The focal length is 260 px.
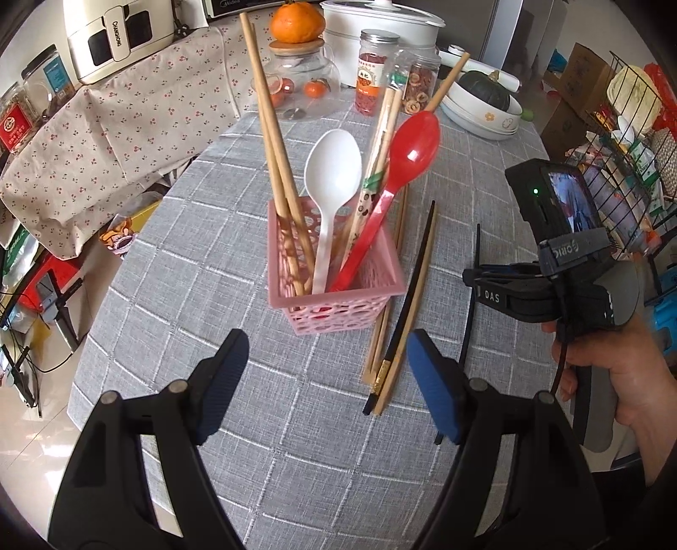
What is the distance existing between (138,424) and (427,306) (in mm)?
242

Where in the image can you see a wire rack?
[626, 139]

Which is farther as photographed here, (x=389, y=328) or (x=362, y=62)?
(x=362, y=62)

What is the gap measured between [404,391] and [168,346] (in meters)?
0.228

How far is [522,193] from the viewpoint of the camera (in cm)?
12.5

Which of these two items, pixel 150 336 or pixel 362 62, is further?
pixel 362 62

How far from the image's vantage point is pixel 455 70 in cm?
10.6

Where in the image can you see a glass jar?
[304,88]

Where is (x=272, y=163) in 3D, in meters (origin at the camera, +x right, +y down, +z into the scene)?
(-0.032, -0.062, 0.145)

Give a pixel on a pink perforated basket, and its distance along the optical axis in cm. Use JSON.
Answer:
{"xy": [334, 315], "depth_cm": 18.1}

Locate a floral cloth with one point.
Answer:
(105, 127)

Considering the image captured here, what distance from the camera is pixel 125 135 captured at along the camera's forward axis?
0.359 m

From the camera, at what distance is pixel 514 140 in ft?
1.231

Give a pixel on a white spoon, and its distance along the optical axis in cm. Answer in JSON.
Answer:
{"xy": [334, 169], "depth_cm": 15.2}

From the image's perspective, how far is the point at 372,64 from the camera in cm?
28.7

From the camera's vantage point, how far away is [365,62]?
0.289m

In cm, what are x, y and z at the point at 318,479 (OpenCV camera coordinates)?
(-0.7, 18.3, 16.8)

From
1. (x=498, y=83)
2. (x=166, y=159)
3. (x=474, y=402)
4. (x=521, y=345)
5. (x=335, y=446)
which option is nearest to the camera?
(x=474, y=402)

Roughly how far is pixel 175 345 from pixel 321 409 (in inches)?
5.94

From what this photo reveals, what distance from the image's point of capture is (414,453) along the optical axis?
0.583 feet

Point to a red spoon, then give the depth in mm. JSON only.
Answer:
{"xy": [412, 148], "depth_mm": 131}

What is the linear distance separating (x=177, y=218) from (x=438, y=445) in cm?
37.4

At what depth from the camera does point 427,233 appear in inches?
10.65
